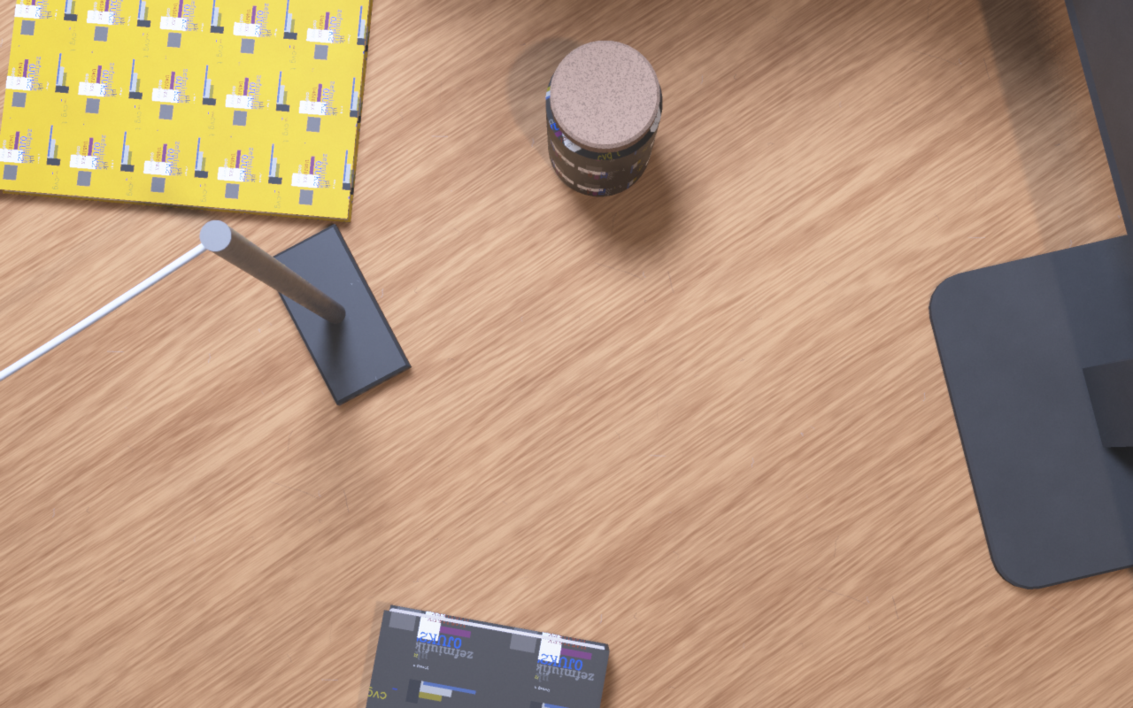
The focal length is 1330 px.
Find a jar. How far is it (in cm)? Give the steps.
Location: (602, 117)
Edges: (546, 118), (659, 118)
Size in pixels = 659 − 546 = 113 px
Actual size ≈ 6.9 cm
Depth = focal length × actual size ÷ size in pixels = 1330 × 6.9 ÷ 113 = 81.2 cm
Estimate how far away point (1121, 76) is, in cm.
73.3
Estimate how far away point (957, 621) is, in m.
0.900
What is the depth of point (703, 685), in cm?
89.6
